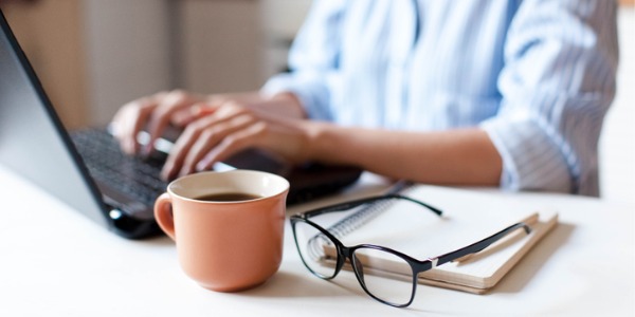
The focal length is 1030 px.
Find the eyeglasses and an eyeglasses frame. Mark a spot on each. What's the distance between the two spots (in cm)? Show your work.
Eyeglasses: at (368, 256), depth ≈ 73.7 cm
Eyeglasses frame: at (407, 258), depth ≈ 69.5 cm
Offset in the image plane ≈ 2.4 cm
Depth offset = 73.7 − 69.5 = 4.2 cm
Straight-line distance = √(offset in the image plane² + depth offset²) = √(2.4² + 4.2²) = 4.8 cm
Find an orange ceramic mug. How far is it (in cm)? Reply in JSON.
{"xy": [225, 226], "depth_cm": 68.7}
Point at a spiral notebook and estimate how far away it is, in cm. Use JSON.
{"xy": [448, 234], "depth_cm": 78.2}
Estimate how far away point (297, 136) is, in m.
0.985
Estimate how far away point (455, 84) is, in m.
1.122
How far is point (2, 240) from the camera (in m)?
0.800
